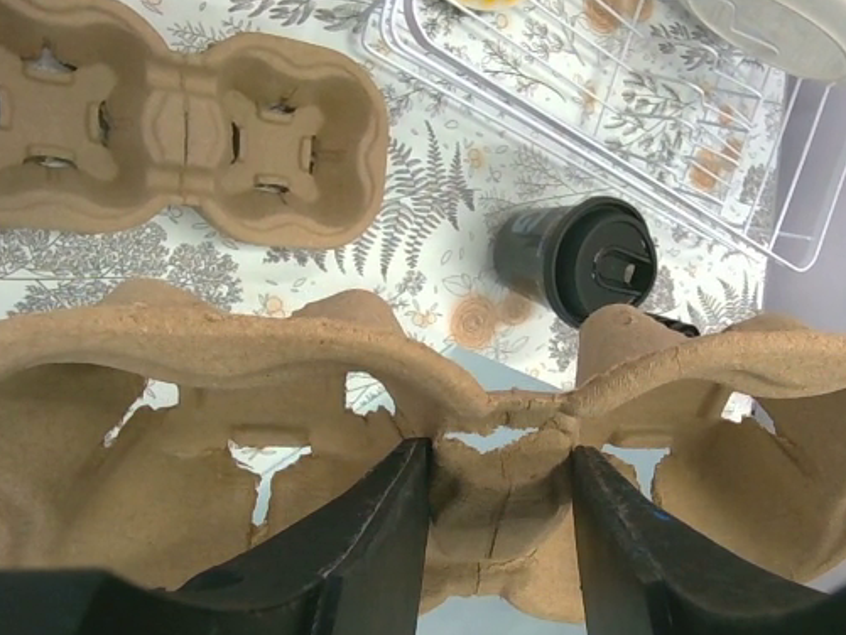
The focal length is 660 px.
Q1. which direction should the gripper slide sideways so it gets farther from the white plate at (x=816, y=22)?
A1. left

Q2. Does 0.14 m of forward motion overshoot the white plate at (x=816, y=22), in terms of where the gripper's fingertips end up? True or false?
A2. false

